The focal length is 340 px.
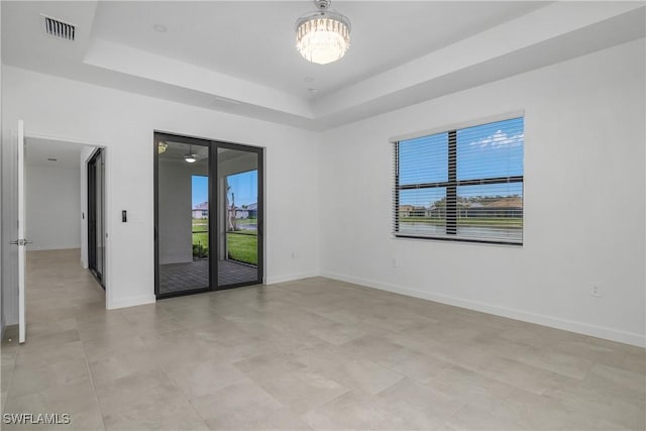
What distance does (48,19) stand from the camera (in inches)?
114

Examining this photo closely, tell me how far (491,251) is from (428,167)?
1479 millimetres

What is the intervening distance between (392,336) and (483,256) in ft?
5.63

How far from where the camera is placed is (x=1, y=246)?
3619 millimetres

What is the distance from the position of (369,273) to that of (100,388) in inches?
160

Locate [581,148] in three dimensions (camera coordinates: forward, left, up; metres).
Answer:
(3.50, -2.65, 0.68)

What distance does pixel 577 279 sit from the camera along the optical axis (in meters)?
3.54

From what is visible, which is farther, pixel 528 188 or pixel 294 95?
pixel 294 95

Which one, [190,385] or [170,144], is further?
[170,144]

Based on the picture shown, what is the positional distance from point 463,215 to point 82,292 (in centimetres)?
580

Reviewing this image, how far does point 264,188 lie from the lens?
19.5 ft

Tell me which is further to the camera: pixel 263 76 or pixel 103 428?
pixel 263 76

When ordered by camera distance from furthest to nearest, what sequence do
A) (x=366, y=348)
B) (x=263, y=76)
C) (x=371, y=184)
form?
(x=371, y=184) > (x=263, y=76) > (x=366, y=348)

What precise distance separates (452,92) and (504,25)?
1143 mm

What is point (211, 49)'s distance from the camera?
3.96 meters

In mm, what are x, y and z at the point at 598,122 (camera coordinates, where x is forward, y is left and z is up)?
(3406, -2739, 925)

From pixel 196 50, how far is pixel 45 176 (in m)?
10.5

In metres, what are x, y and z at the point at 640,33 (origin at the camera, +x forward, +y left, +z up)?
(3.07, -2.85, 1.63)

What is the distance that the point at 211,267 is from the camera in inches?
211

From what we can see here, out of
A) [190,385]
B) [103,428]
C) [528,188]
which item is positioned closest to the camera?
[103,428]

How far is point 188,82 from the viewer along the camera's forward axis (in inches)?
171

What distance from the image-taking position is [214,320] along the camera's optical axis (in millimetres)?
3949

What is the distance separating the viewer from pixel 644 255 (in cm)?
316
